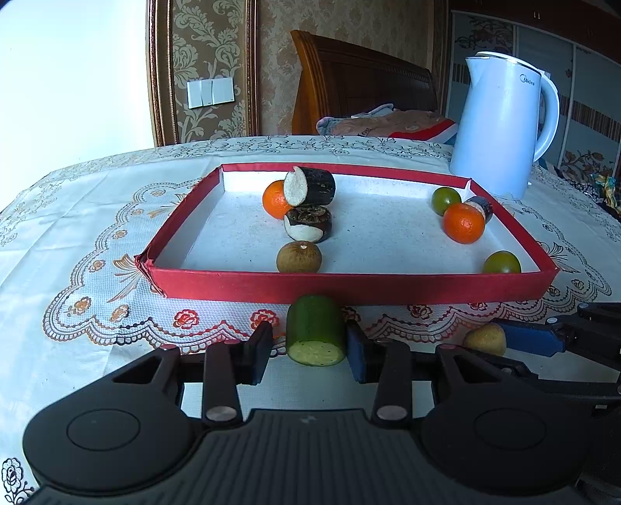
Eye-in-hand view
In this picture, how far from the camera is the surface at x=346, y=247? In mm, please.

248 mm.

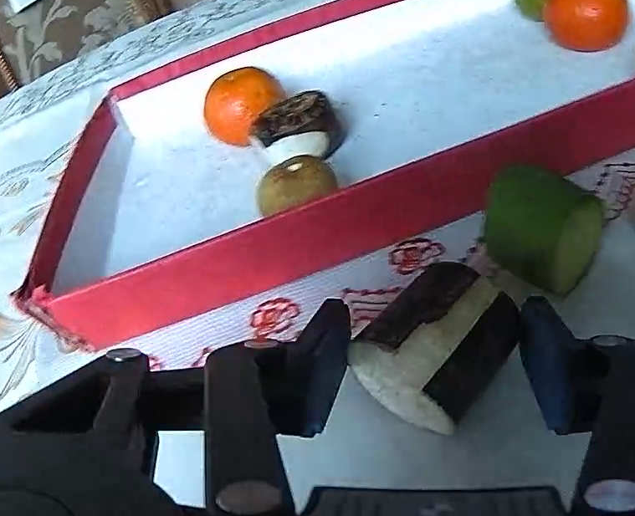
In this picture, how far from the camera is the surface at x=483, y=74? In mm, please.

289 mm.

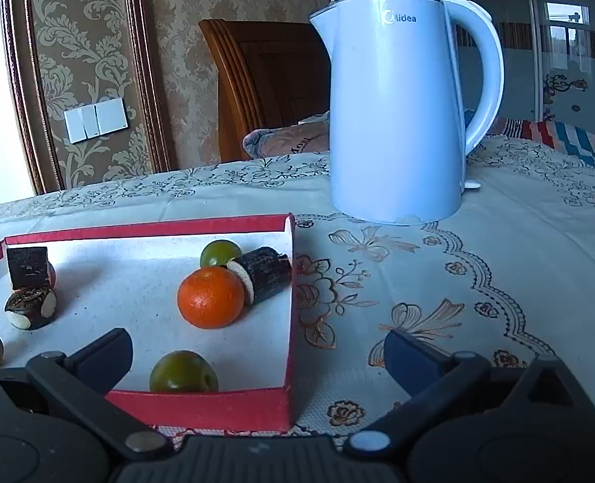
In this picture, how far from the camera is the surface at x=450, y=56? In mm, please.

331 mm.

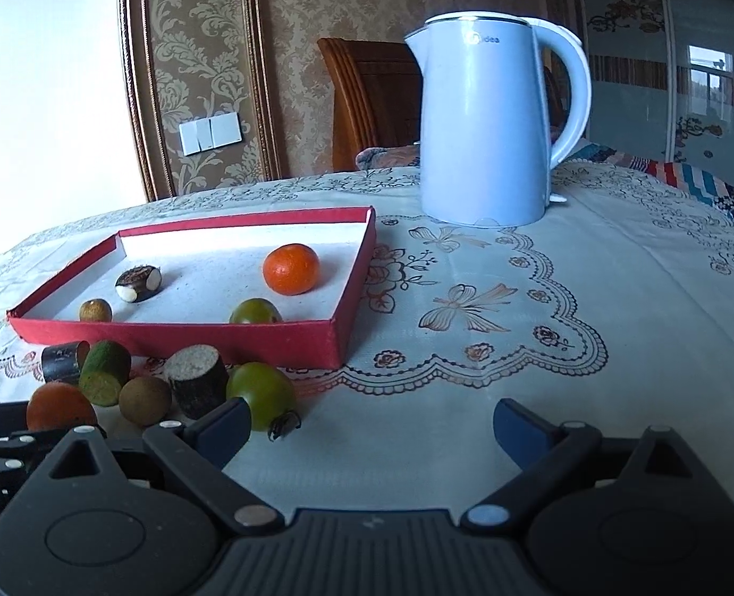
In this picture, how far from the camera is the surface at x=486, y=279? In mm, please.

295 mm.

